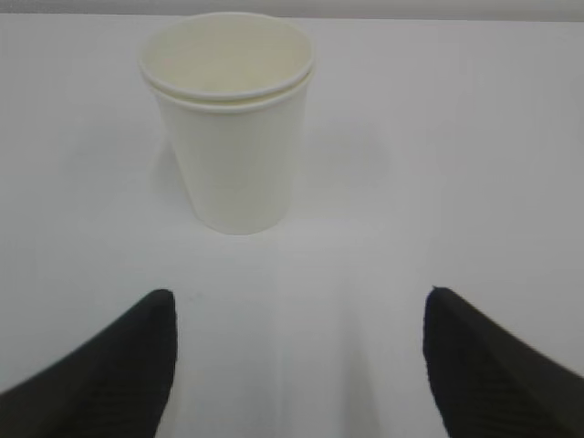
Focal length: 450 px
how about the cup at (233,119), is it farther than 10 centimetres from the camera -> yep
